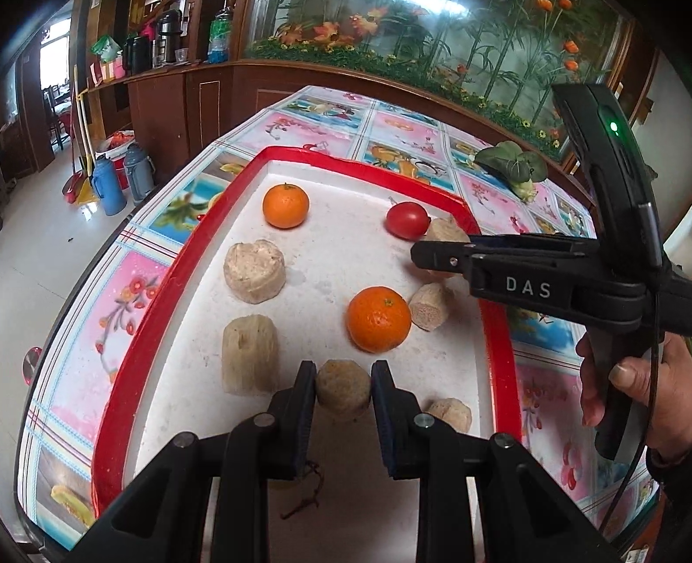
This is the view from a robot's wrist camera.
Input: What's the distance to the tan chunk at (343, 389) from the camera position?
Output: Around 102 mm
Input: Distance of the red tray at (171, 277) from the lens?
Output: Around 123 mm
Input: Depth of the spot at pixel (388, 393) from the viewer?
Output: Around 90 mm
